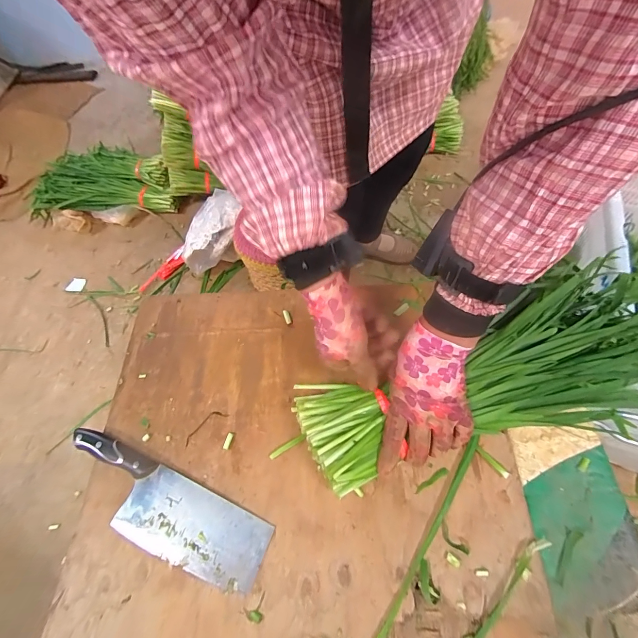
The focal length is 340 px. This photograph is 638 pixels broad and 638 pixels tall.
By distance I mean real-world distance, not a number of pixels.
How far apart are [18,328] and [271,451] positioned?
1022 mm

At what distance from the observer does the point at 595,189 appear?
0.699 feet

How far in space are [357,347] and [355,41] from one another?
0.301 m

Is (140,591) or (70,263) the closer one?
(140,591)

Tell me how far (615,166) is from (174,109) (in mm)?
1188

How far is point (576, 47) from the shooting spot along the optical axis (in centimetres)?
18.2

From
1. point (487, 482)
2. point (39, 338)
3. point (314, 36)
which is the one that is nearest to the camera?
point (314, 36)

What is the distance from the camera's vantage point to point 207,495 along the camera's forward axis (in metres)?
0.400

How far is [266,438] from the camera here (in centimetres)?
43.5

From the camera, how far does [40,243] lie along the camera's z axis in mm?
1187

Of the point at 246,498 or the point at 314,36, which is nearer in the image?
the point at 314,36

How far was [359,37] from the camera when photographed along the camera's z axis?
0.325m

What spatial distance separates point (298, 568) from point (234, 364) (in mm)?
257

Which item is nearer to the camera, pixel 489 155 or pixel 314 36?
pixel 489 155

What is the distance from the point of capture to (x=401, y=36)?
0.426m

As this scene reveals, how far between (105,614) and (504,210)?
21.62 inches

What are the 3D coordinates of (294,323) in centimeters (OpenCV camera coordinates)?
(-3.7, 0.6, 51.0)

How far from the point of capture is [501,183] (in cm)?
24.9

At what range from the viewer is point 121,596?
1.198 feet

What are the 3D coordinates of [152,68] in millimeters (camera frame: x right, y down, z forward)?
(-116, -175, 235)

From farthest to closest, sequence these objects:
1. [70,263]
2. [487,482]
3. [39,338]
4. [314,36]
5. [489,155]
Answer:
[70,263] → [39,338] → [487,482] → [314,36] → [489,155]

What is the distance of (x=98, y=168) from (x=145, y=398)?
3.825ft

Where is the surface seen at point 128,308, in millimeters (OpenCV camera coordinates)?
(-575, -31, 1015)
